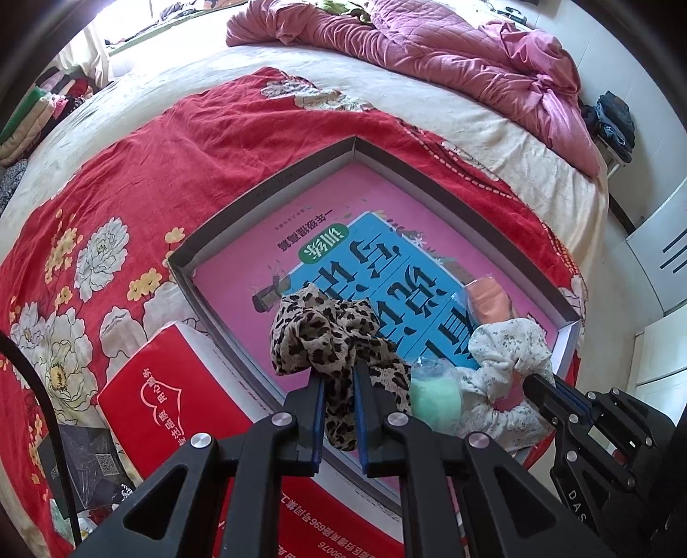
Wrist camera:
### how far apart the surface at <488, 459> and the surface at <211, 279>
No need to be exact.
roughly 21 centimeters

### Please tell me whether the surface at <509, 146> or the surface at <211, 279> is farther from the camera.
The surface at <509, 146> is the more distant one.

### Would you say the surface at <247, 393> or the surface at <347, 199> is farther from the camera?
It's the surface at <347, 199>.

### I'd like the distance from the camera to the surface at <237, 449>. No need to be exact.
Somewhere near 7 centimeters.

### What's the spatial distance between the surface at <153, 293> and the surface at <347, 199>? No need to be exact.
My estimate is 20 centimeters.

### Guess how far the surface at <488, 459> is from the lens. No need to be exact.
That's 6 centimeters.

### the depth at the surface at <153, 293>? No need to be exact.
20 centimeters.

### Can you estimate how far the surface at <247, 393> is from the surface at <237, 449>? No need to be exact.
Around 6 centimeters, point to point.

